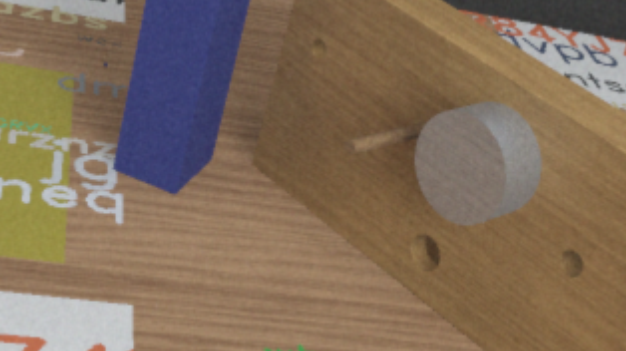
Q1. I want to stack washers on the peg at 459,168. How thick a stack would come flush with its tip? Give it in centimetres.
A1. 1.9

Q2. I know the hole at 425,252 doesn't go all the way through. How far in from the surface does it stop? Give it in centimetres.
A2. 0.8

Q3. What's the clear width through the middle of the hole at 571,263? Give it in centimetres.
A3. 0.9

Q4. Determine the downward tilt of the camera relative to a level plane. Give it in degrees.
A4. 29

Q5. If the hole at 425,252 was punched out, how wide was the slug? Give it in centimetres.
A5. 1.4

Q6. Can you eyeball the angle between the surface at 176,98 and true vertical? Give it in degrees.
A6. 0

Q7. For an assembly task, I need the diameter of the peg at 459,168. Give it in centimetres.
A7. 3.7

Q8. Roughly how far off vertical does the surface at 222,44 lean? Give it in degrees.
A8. 0

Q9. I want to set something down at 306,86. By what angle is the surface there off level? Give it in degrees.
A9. 90

